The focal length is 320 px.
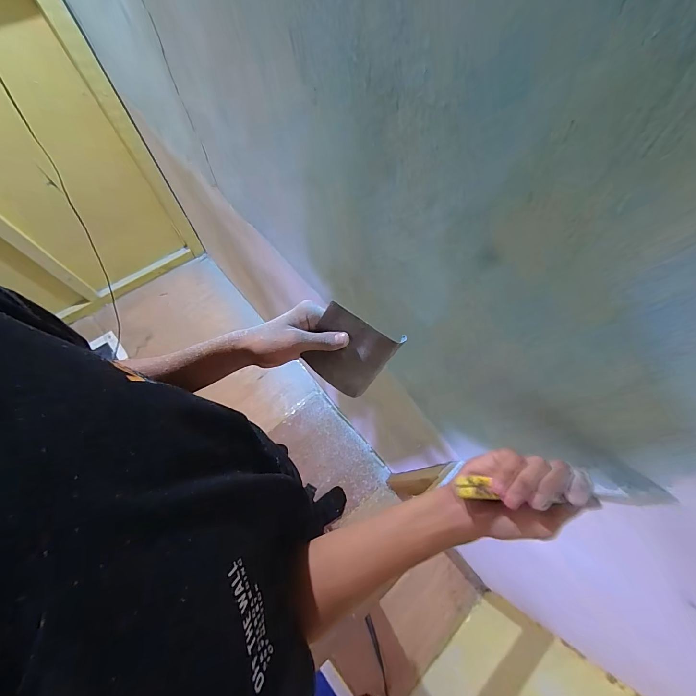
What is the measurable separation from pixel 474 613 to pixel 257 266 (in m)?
1.934

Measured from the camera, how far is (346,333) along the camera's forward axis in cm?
36.2

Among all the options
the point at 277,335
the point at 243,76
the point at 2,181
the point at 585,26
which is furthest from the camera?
the point at 2,181

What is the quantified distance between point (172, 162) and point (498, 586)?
219.4cm

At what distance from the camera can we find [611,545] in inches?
33.06

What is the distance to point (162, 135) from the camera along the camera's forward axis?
1.115m

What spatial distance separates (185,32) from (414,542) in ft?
3.481

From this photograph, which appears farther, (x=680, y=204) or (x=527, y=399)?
(x=527, y=399)

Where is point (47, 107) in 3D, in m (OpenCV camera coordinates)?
(-1.003, -0.802, 1.072)

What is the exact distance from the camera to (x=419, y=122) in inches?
10.20

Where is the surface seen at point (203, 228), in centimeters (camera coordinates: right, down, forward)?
(-77.3, -64.2, 171.9)

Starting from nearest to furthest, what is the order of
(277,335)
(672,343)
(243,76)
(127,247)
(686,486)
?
1. (672,343)
2. (277,335)
3. (686,486)
4. (243,76)
5. (127,247)

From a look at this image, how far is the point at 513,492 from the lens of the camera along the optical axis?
0.290 m

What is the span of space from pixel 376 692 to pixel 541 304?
1526 mm

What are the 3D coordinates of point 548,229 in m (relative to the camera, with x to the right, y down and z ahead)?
(0.144, -0.085, 0.230)

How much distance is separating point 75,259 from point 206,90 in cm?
127.0

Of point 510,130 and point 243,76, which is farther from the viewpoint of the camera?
point 243,76

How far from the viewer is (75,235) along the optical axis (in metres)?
1.493

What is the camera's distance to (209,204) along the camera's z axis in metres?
1.596

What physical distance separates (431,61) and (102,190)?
174.6 cm

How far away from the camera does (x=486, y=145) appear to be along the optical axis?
23.2cm

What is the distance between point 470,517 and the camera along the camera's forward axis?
31.8 cm

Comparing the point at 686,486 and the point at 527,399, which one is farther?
the point at 686,486
